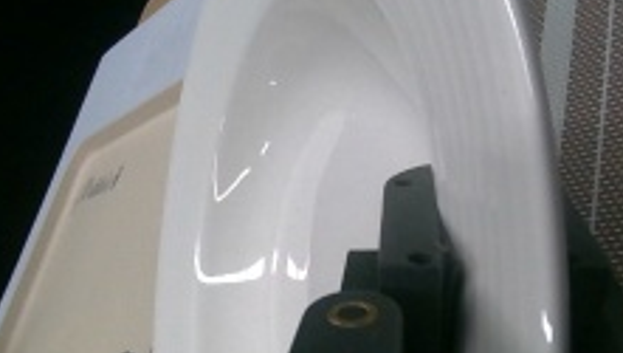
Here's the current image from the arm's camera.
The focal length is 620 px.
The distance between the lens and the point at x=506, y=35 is 71 millimeters.
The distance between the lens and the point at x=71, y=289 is 474 millimeters.
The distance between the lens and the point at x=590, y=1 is 171 millimeters.
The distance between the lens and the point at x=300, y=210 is 201 millimeters.
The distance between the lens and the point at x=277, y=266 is 207 millimeters.
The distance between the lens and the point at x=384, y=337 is 68 millimeters.
